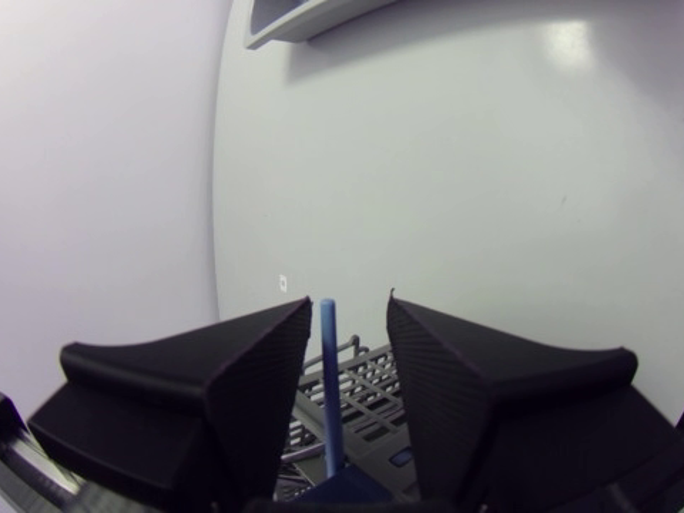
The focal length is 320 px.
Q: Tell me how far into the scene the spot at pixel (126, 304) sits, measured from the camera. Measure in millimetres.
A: It's about 484 millimetres away.
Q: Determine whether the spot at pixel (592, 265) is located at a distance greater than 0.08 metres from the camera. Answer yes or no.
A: Yes.
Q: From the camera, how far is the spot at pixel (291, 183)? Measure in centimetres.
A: 32.2 centimetres, roughly.
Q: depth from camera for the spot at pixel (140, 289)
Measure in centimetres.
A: Looks like 49.9 centimetres.
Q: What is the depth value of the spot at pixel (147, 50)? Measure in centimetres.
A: It's 40.8 centimetres away.
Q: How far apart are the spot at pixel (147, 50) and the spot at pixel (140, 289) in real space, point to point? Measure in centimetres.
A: Around 43.1 centimetres, point to point.
